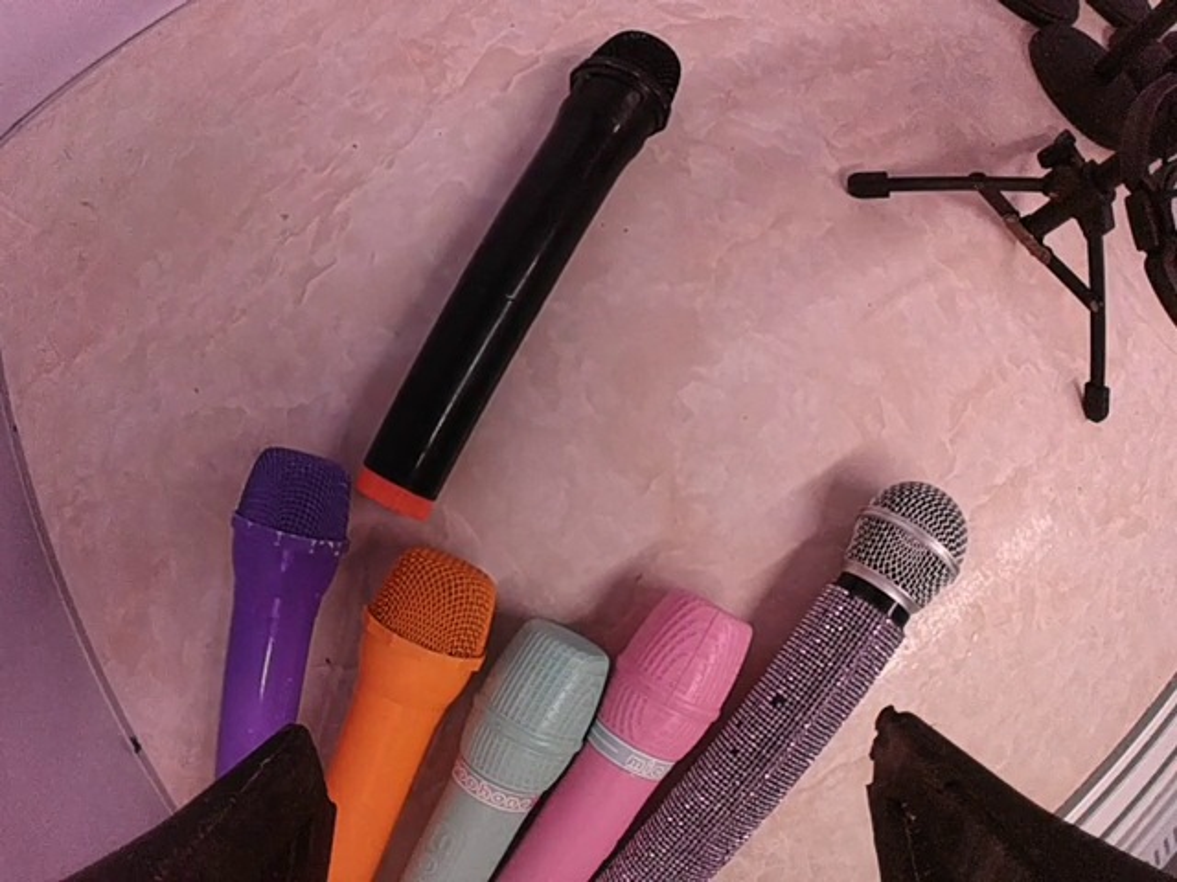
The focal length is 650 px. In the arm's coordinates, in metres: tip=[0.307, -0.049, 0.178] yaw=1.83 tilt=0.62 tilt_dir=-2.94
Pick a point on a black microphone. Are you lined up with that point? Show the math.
Black microphone: at (618, 100)
Where the gripper would land if lowered vertically: (583, 645)
Offset right in the picture ≈ 0.020 m
Offset up in the picture ≈ 0.222 m
Picture right, in the arm's axes = (cos(yaw), sin(yaw)) = (cos(1.83), sin(1.83)) = (-0.256, 0.967)
Picture up, in the arm's axes = (-sin(yaw), cos(yaw)) = (-0.967, -0.256)
Move = offset right × picture right + offset up × picture up = 0.020 × (-0.256, 0.967) + 0.222 × (-0.967, -0.256) = (-0.220, -0.037) m
Goal = tip + move = (0.307, -0.049) + (-0.220, -0.037) = (0.087, -0.086) m
Distance to move = √((-0.220)² + (-0.037)²) = 0.223 m
Lined up (within 0.02 m)? 0.223 ≥ 0.02, so no
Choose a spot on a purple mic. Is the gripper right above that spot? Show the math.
Purple mic: at (909, 541)
Where the gripper would land if lowered vertically: (583, 645)
Offset right in the picture ≈ 0.125 m
Offset up in the picture ≈ 0.032 m
Picture right, in the arm's axes = (cos(yaw), sin(yaw)) = (cos(1.83), sin(1.83)) = (-0.256, 0.967)
Picture up, in the arm's axes = (-sin(yaw), cos(yaw)) = (-0.967, -0.256)
Move = offset right × picture right + offset up × picture up = 0.125 × (-0.256, 0.967) + 0.032 × (-0.967, -0.256) = (-0.063, 0.113) m
Goal = tip + move = (0.307, -0.049) + (-0.063, 0.113) = (0.244, 0.064) m
Distance to move = √((-0.063)² + 0.113²) = 0.129 m
Lined up (within 0.02 m)? 0.129 ≥ 0.02, so no
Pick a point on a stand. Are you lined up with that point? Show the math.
Stand: at (1080, 188)
Where the gripper would land if lowered vertically: (583, 645)
Offset right in the picture ≈ 0.251 m
Offset up in the picture ≈ 0.195 m
Picture right, in the arm's axes = (cos(yaw), sin(yaw)) = (cos(1.83), sin(1.83)) = (-0.256, 0.967)
Picture up, in the arm's axes = (-sin(yaw), cos(yaw)) = (-0.967, -0.256)
Move = offset right × picture right + offset up × picture up = 0.251 × (-0.256, 0.967) + 0.195 × (-0.967, -0.256) = (-0.253, 0.193) m
Goal = tip + move = (0.307, -0.049) + (-0.253, 0.193) = (0.054, 0.144) m
Distance to move = √((-0.253)² + 0.193²) = 0.318 m
Lined up (within 0.02 m)? 0.318 ≥ 0.02, so no
